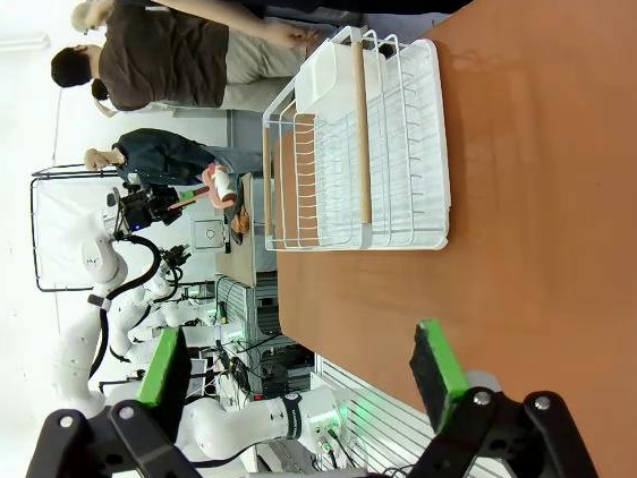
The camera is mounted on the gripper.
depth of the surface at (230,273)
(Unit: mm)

2301 millimetres.

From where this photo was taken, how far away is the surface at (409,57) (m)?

0.625 metres.

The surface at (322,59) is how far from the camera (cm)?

61.5 centimetres.

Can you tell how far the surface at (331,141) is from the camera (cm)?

93.7 centimetres.

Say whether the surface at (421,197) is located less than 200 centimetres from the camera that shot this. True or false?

True.

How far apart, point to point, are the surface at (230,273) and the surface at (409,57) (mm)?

1867 millimetres.

